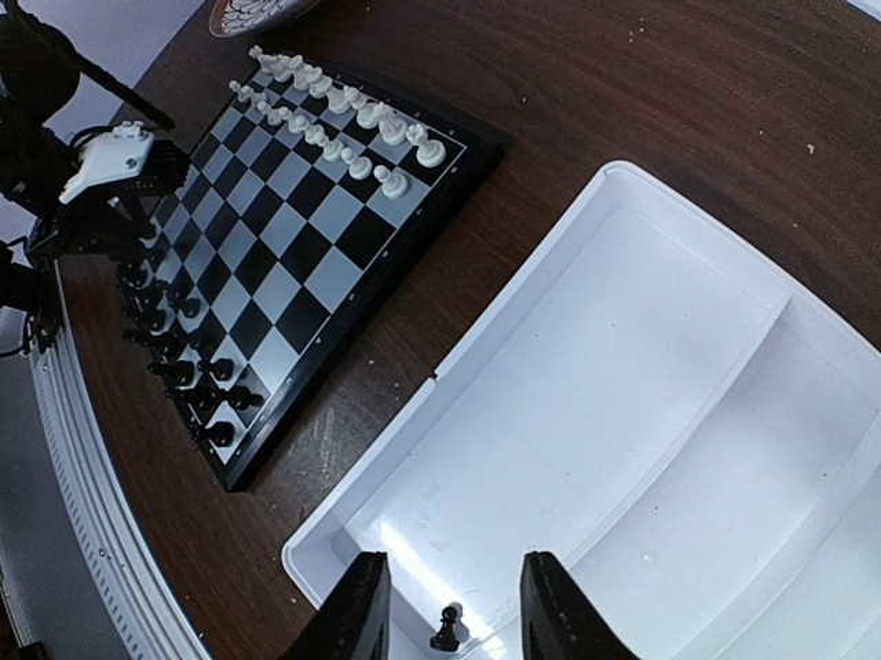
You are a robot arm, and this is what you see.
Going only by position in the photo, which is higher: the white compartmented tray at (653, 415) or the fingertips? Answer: the white compartmented tray at (653, 415)
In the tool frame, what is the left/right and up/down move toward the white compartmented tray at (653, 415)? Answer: right: 9.6 cm and down: 3.5 cm
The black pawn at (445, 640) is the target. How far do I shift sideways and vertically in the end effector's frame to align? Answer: left: 0.3 cm and down: 14.6 cm
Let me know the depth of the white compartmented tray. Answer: 20.7 cm
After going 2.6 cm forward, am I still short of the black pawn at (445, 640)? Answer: yes
